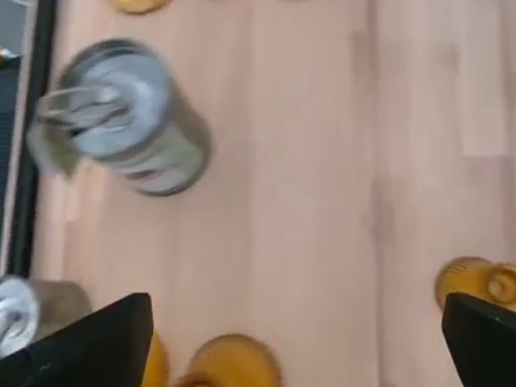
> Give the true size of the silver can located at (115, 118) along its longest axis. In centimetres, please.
The estimate for the length of the silver can located at (115, 118) is 11.0 centimetres.
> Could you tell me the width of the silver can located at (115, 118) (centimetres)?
A grasp on the silver can located at (115, 118) requires a jaw opening of about 7.5 centimetres.
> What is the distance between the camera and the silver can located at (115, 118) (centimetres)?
Relative to the camera, the silver can located at (115, 118) sits at a depth of 26.4 centimetres.
